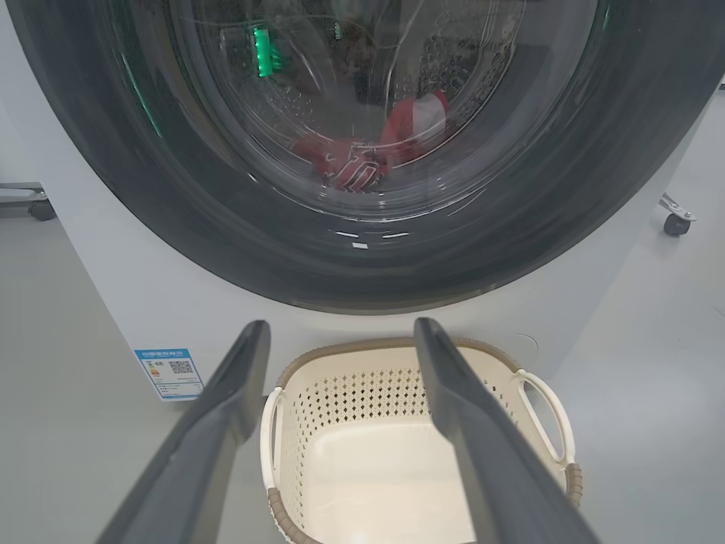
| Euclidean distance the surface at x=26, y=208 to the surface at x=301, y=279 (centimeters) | 99 |
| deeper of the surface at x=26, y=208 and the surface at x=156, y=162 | surface at x=26, y=208 |
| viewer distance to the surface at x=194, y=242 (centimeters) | 29 |
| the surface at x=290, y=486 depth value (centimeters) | 36 |
